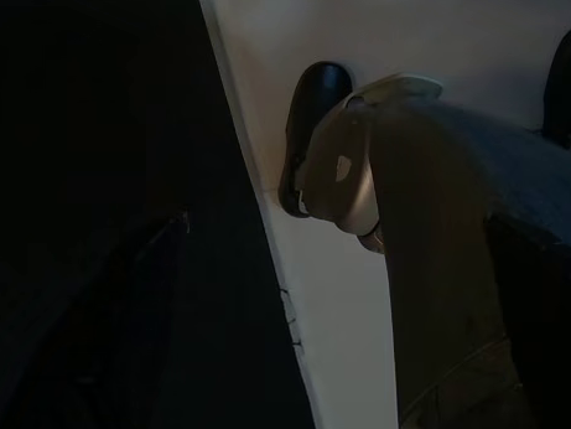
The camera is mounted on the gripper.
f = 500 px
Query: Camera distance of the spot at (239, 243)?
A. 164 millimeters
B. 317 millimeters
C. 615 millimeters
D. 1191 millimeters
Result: C
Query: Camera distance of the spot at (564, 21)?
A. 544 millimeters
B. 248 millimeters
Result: A
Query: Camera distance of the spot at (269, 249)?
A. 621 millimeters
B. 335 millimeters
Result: A
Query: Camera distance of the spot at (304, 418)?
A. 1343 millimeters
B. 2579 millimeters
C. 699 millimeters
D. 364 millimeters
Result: C
